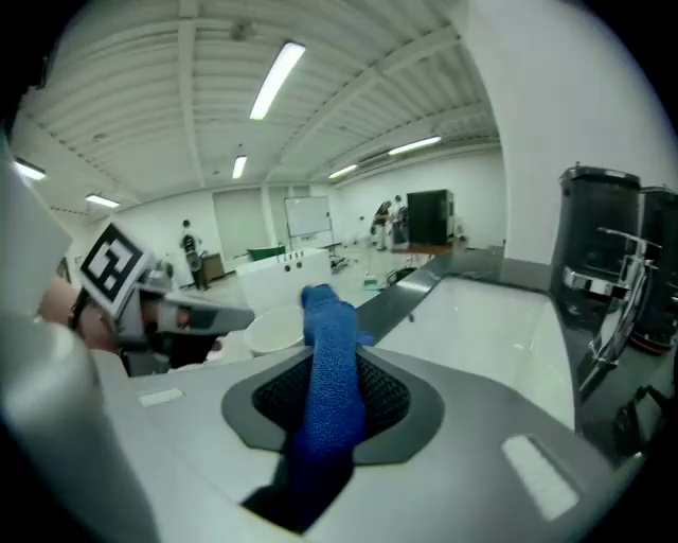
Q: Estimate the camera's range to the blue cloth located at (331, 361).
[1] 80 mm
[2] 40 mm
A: [1]
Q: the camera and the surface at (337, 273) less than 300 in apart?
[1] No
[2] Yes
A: [2]
